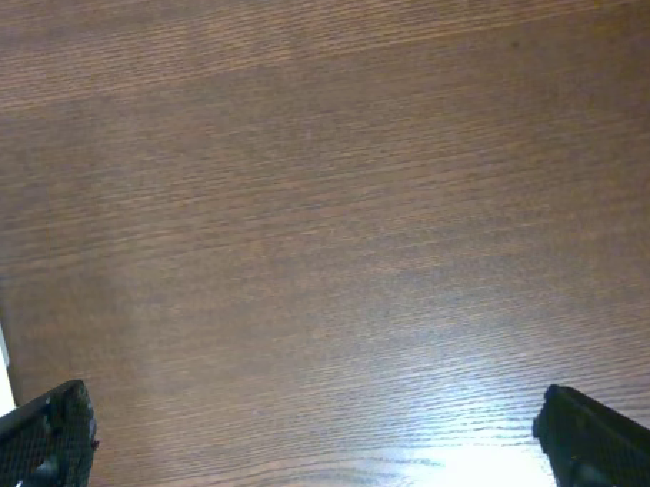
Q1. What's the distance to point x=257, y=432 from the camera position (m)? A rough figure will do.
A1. I'd say 0.30 meters.

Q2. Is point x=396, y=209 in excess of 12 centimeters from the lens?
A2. yes

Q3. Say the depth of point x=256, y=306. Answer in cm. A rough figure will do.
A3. It's roughly 29 centimeters from the lens.

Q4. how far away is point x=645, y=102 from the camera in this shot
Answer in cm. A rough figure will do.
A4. 30 centimeters, roughly.

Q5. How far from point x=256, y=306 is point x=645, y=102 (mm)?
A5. Close to 284 millimeters.

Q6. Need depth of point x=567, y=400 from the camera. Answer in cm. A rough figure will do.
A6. Close to 9 centimeters.

